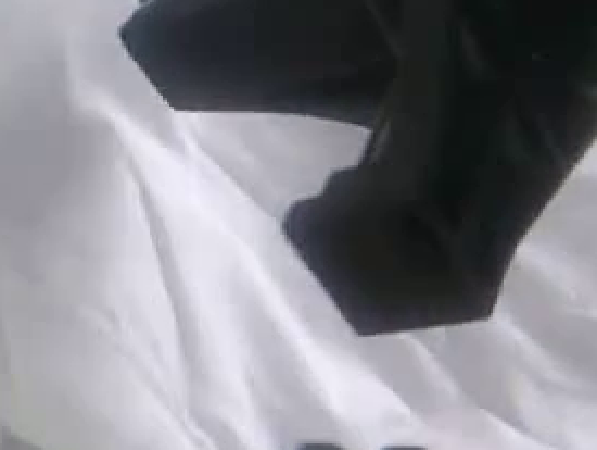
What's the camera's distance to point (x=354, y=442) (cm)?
28.4 cm
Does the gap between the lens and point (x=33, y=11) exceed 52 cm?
no
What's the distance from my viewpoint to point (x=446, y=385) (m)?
0.299 m
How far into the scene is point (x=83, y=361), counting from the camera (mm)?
266 mm
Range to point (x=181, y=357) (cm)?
27.4 cm
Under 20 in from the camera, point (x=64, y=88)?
yes
